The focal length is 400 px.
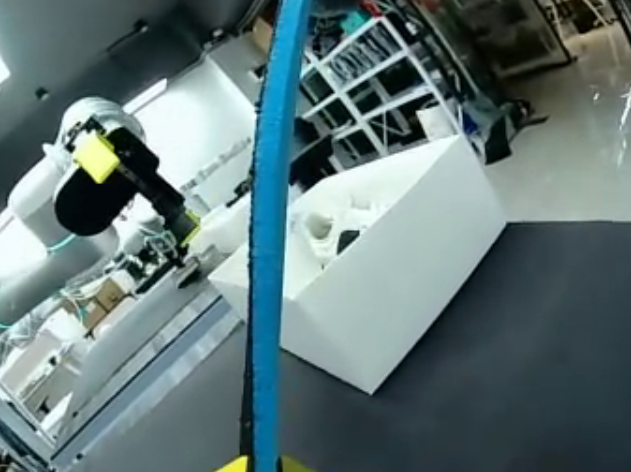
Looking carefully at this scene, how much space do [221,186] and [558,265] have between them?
406.9cm

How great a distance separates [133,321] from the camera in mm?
1898

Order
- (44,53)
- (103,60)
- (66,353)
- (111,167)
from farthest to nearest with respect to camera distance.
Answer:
1. (103,60)
2. (66,353)
3. (44,53)
4. (111,167)

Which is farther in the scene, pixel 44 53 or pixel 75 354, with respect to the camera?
pixel 75 354

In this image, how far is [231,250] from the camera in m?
1.569

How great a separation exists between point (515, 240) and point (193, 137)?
459.2 centimetres

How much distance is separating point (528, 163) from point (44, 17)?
413.8cm

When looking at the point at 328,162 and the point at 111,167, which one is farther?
the point at 328,162

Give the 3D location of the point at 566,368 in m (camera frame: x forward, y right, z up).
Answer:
(0.265, 0.212, -0.095)

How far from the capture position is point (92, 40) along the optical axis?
357.2 cm

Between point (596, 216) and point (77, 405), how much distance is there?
8.006 feet

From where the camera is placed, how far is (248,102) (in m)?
4.830

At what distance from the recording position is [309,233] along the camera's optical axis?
677mm

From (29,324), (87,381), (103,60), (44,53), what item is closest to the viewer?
(29,324)

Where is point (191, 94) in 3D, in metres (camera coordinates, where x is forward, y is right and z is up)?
(4.596, -1.480, 1.844)

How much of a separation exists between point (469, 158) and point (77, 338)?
14.751ft

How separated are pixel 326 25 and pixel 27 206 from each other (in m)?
3.523

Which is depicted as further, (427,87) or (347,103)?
(347,103)

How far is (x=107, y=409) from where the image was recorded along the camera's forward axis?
95.1 centimetres

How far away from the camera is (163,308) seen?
62.40 inches

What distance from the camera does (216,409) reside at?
55.8cm

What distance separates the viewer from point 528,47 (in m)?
4.114

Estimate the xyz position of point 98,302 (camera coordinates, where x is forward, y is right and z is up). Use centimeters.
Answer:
(380.7, -237.5, -65.8)
